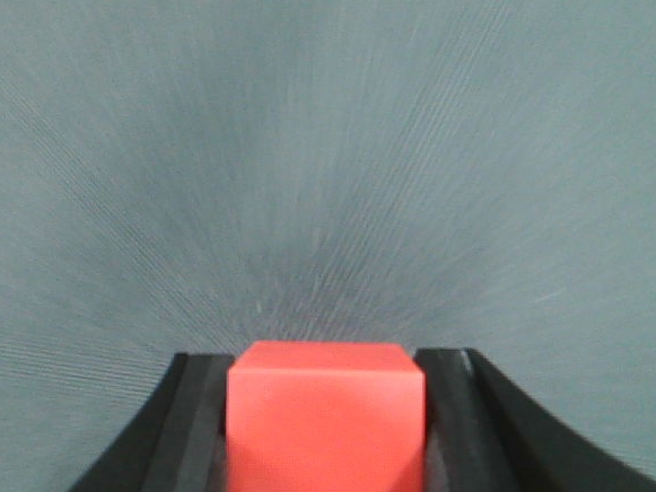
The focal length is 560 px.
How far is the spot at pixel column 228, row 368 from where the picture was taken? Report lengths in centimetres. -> Around 10.2 centimetres.
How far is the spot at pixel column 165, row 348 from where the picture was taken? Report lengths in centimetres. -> Around 17.9 centimetres.
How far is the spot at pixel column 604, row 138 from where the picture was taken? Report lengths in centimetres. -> Around 20.4 centimetres.
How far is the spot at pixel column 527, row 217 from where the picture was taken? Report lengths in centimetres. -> Around 19.6 centimetres.
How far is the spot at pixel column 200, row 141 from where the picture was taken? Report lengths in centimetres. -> Around 19.5 centimetres.
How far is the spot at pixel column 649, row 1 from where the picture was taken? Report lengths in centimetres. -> Around 21.7 centimetres.
